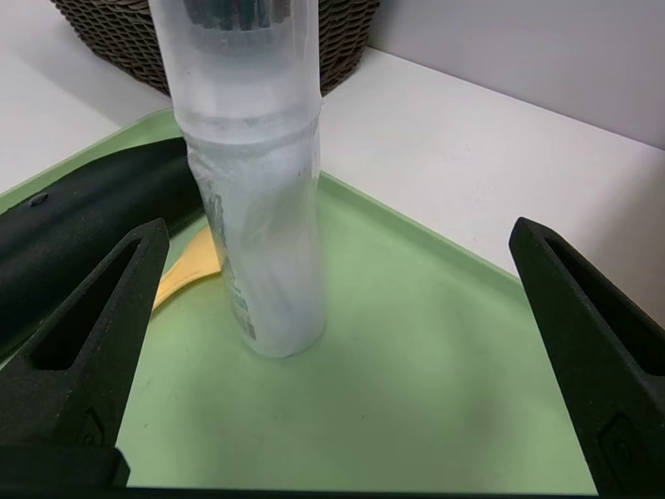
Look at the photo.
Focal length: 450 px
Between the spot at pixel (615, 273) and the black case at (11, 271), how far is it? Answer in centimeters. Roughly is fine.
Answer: 29 cm
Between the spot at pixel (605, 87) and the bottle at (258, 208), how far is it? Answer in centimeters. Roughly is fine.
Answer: 27 cm
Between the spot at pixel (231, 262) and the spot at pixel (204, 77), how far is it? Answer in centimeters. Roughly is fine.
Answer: 7 cm
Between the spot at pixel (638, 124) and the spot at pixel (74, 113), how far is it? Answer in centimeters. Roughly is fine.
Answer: 41 cm
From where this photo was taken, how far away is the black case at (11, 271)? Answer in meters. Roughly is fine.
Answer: 0.19 m
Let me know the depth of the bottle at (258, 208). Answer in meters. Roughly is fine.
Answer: 0.13 m
